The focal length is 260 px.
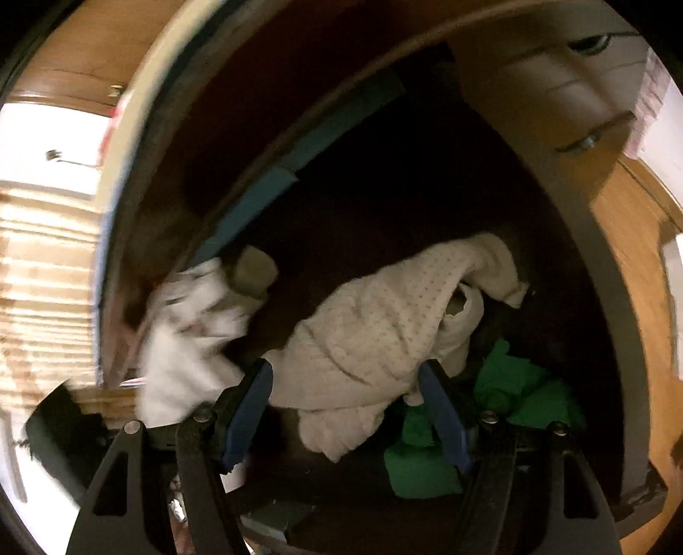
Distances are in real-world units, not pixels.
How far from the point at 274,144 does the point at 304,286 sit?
0.433 ft

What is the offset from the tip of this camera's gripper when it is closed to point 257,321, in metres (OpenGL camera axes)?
(-0.085, 0.009, -0.115)

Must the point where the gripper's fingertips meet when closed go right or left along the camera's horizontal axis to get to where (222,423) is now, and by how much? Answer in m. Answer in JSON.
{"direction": "left", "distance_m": 0.040}

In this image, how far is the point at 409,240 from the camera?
0.158 m

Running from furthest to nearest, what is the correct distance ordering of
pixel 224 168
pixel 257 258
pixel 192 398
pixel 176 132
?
1. pixel 257 258
2. pixel 192 398
3. pixel 224 168
4. pixel 176 132

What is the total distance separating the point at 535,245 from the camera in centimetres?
10.3

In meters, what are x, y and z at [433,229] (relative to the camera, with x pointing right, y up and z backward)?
(0.054, 0.039, -0.149)

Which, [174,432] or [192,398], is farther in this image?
[192,398]

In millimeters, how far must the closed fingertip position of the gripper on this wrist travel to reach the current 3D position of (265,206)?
173

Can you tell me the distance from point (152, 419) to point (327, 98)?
0.223 m

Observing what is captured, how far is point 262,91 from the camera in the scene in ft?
0.205

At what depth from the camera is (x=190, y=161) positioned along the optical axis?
77mm

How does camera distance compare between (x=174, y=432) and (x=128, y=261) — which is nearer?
(x=174, y=432)

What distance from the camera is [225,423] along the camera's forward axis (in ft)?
0.230

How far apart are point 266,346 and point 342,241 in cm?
12.3

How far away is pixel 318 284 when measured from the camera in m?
0.201

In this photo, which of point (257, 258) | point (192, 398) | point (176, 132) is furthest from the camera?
point (257, 258)

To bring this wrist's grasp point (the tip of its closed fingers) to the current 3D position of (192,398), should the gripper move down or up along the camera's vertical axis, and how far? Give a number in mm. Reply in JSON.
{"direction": "down", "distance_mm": 33}

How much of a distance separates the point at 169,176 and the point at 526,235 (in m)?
0.163

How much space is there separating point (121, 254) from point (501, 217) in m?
0.206

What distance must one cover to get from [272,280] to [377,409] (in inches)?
6.02

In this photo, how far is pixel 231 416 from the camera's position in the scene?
2.96 inches

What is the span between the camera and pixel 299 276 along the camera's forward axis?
0.213 metres

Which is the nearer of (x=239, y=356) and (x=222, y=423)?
(x=222, y=423)

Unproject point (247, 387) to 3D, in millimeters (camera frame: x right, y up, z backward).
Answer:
(-39, -38, -96)

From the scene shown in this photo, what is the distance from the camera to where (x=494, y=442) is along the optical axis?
58 mm

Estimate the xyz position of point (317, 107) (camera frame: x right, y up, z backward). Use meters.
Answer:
(-0.010, 0.068, -0.079)
